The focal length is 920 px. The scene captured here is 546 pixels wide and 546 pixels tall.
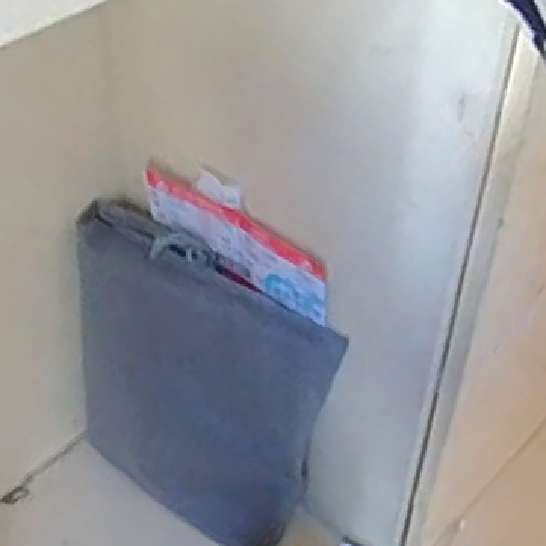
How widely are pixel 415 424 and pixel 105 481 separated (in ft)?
1.094

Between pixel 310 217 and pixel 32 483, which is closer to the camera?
pixel 310 217

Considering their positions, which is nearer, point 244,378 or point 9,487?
point 244,378

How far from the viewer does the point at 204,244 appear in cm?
70.7

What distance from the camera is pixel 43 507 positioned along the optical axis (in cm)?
86.0

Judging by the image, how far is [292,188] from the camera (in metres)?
0.614

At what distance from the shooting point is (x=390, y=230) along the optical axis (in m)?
0.571

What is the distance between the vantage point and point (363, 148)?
54.7cm

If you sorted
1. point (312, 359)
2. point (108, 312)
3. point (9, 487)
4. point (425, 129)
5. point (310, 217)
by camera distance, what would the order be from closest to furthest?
1. point (425, 129)
2. point (310, 217)
3. point (312, 359)
4. point (108, 312)
5. point (9, 487)

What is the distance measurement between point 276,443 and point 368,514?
9.9cm

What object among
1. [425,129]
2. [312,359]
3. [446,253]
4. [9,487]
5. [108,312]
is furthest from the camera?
[9,487]

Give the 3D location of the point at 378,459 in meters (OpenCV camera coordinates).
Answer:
(0.083, 0.145, 0.713)

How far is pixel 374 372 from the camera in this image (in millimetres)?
664

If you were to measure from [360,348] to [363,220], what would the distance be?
0.374 ft

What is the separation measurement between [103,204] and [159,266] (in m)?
0.074

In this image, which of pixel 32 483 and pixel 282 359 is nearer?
pixel 282 359

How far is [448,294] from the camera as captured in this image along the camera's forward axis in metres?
0.579

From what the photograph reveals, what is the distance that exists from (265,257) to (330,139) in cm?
13.2

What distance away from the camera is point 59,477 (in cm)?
87.4

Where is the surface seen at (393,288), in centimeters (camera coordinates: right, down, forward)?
(7.9, 1.0, 60.2)

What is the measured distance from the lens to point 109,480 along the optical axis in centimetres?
86.1

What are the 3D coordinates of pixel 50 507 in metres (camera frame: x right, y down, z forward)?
(-0.209, 0.220, 0.861)

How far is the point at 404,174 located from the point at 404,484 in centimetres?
29.0
